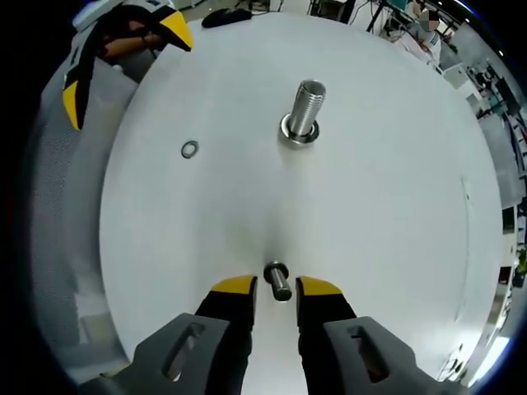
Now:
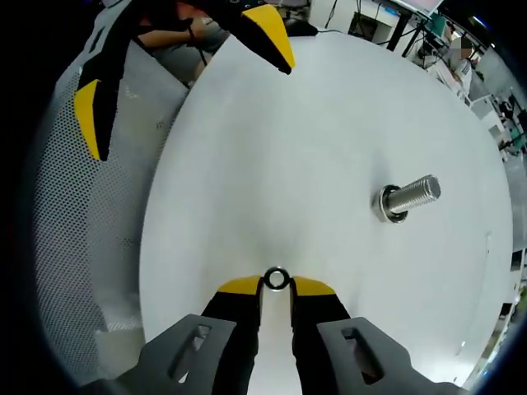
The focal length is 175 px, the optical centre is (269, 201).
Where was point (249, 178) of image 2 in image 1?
[173, 133]
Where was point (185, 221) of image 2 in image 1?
[129, 176]
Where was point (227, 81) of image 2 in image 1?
[166, 71]
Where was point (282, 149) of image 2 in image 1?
[198, 108]
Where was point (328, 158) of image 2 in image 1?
[237, 106]
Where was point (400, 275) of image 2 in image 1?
[332, 203]
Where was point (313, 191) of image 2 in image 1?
[221, 132]
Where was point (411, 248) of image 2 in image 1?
[341, 175]
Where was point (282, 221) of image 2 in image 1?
[195, 159]
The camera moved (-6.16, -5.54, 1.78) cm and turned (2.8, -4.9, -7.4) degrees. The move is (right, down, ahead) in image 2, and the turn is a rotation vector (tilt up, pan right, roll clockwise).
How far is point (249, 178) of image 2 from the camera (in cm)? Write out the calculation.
In image 1: (173, 133)
Lens distortion: too large to triangulate
Estimated depth ~ 14.7 cm
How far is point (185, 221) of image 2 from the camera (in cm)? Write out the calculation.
In image 1: (129, 176)
Lens distortion: too large to triangulate
Estimated depth ~ 13.9 cm
